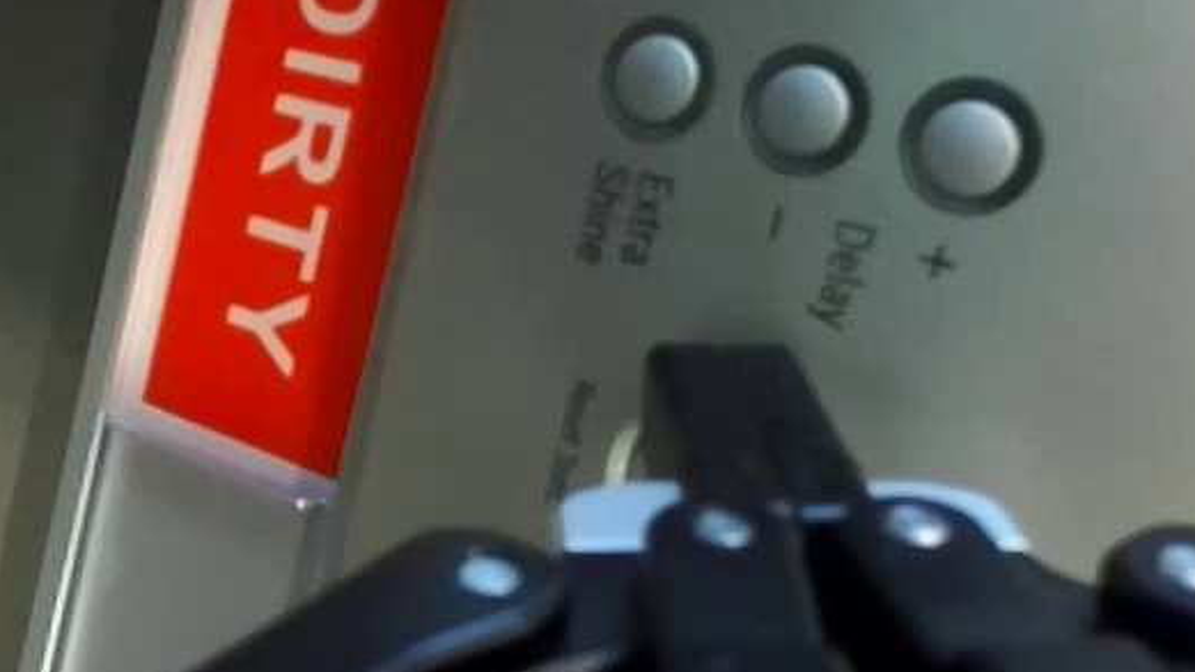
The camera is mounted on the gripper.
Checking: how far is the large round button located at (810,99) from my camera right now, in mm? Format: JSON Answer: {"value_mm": 176}
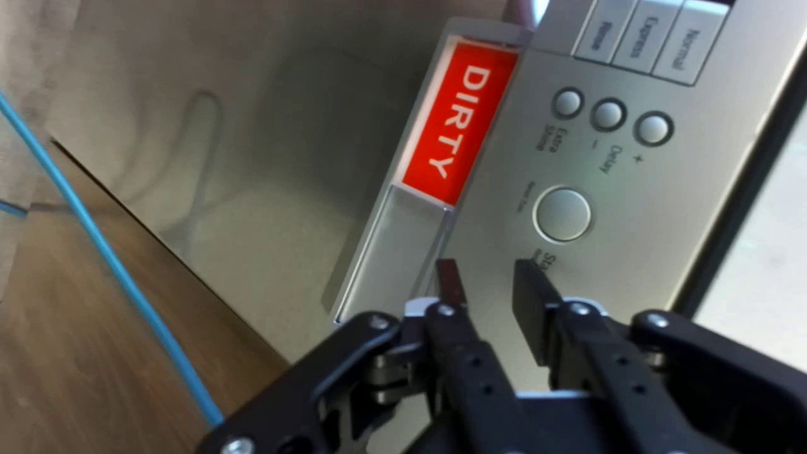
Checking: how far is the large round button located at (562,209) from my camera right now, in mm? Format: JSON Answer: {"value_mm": 191}
